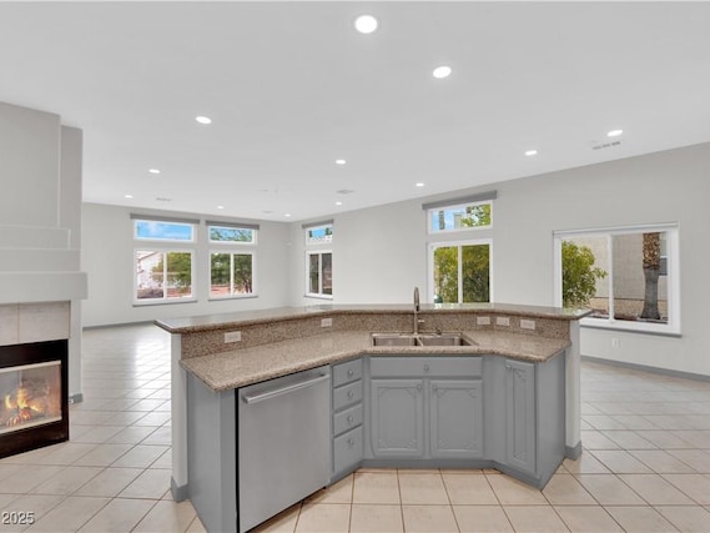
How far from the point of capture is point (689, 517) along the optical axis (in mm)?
1856

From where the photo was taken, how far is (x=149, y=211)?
26.6 ft

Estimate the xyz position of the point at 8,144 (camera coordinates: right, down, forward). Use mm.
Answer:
(-2991, -1057, 2969)

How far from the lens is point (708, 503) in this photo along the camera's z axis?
1.96m

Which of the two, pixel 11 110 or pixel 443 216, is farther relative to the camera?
pixel 443 216

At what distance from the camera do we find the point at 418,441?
2319mm

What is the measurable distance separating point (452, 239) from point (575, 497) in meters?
5.02

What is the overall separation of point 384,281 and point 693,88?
5.83m

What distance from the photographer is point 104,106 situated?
3.01 meters

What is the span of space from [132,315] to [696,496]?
947cm

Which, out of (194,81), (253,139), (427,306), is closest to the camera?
(194,81)

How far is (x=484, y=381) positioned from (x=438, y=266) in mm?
4772

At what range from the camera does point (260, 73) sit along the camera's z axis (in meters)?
2.48

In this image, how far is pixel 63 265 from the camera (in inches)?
115

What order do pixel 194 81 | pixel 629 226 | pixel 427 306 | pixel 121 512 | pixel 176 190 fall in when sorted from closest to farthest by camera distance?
pixel 121 512
pixel 194 81
pixel 427 306
pixel 629 226
pixel 176 190

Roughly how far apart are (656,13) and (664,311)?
402 cm

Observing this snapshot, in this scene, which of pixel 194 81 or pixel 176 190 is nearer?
pixel 194 81

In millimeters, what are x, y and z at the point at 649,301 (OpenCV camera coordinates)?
(4053, 480, 4484)

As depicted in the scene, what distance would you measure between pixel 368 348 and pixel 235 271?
816cm

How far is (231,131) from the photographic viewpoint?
3535 mm

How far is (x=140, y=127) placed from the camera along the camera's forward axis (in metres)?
3.44

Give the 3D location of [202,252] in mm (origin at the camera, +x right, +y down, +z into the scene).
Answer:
(-4004, -363, 8945)

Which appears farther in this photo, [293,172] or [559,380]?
[293,172]
